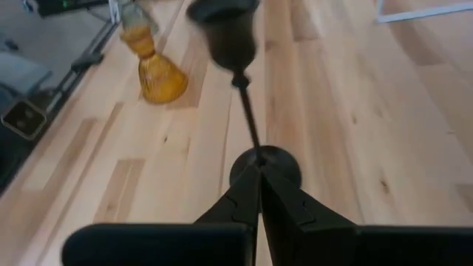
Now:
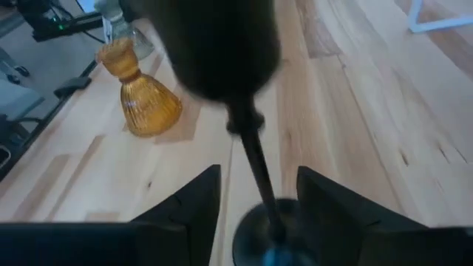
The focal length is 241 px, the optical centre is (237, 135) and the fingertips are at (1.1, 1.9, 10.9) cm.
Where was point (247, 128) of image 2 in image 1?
[244, 84]
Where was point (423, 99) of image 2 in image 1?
[375, 77]
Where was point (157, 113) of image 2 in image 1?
[168, 85]
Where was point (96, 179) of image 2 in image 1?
[121, 136]
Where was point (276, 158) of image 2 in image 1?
[262, 118]
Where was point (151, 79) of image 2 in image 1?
[163, 57]
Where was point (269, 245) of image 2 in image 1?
[254, 169]
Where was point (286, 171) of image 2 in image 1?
[269, 128]
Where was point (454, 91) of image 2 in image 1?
[397, 71]
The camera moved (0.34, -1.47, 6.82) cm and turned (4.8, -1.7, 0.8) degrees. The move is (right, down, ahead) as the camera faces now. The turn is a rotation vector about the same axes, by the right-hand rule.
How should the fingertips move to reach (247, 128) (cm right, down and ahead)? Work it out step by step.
Match in image 1: (244, 84)
Lens distortion: small
Corrected for the turn = (244, 84) rotated by (-4.8, 1.7, -0.8) degrees = (250, 105)
Parallax in y = 105 - 128 = -23 px
Pixels from centre = 105 - 135 = -30 px
Depth = (focal length × move down - pixels from centre × move ahead) / parallax = (241 × (-1.47) - (-30) × 6.82) / (-23) = (-354.27 - (-204.6)) / (-23) = -149.67 / (-23) = 6.5 cm
Right of the camera = (x - centre x) × depth / focal length = (247 - 237) × 6.5 / 241 = 0.3 cm
Down from the camera = (y - centre y) × depth / focal length = (128 - 135) × 6.5 / 241 = -0.2 cm
From the fingertips = (right, down, depth) - fingertips = (0.3, -0.2, 6.5) - (1.1, 1.9, 10.9) = (-0.8, -2.1, -4.4) cm
Would the fingertips close on that exact spot? no
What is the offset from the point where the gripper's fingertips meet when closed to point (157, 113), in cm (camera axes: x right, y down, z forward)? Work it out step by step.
Match in image 1: (168, 85)
Lens distortion: small
Corrected for the turn = (168, 85) rotated by (-4.8, 1.7, -0.8) degrees = (176, 107)
Parallax in x = 176 - 157 = 19 px
Pixels from centre = 176 - 237 = -61 px
Depth = (focal length × move right - pixels from centre × move ahead) / parallax = (241 × 0.34 - (-61) × 6.82) / 19 = (81.94 - (-416.02)) / 19 = 497.96 / 19 = 26.2 cm
Right of the camera = (x - centre x) × depth / focal length = (157 - 237) × 26.2 / 241 = -8.7 cm
Down from the camera = (y - centre y) × depth / focal length = (113 - 135) × 26.2 / 241 = -2.4 cm
From the fingertips = (right, down, depth) - fingertips = (-8.7, -2.4, 26.2) - (1.1, 1.9, 10.9) = (-9.8, -4.3, 15.3) cm
Would the fingertips close on that exact spot? no
